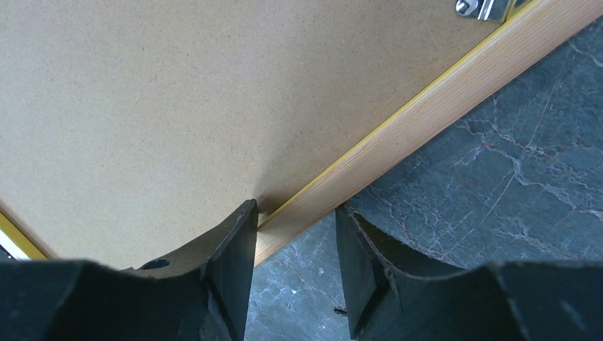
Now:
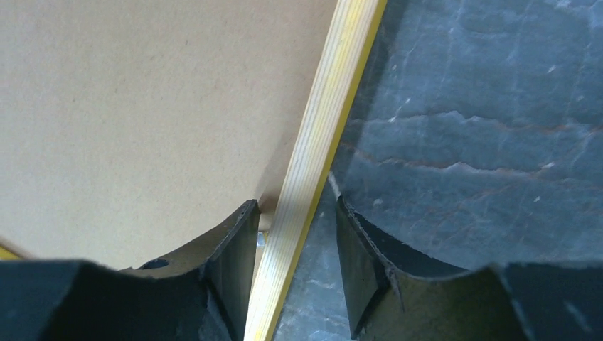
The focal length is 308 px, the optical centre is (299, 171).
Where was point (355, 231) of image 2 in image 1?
on the gripper
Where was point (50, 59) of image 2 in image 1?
out of view
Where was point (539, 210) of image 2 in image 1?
out of view
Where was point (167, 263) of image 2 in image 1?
on the gripper
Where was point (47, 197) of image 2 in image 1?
[181, 19]
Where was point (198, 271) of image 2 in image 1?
on the gripper
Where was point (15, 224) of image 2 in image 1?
[107, 57]
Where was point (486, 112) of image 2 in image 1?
out of view
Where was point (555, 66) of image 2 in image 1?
out of view
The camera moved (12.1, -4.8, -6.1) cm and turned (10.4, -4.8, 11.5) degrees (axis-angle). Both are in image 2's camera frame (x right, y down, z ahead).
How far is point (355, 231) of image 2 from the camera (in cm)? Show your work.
Match in image 1: it moves with the camera, so can't triangulate
Estimated depth ≈ 10.1 cm
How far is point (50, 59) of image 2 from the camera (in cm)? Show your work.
Match in image 1: out of view, so can't triangulate
Estimated depth ≈ 17.7 cm
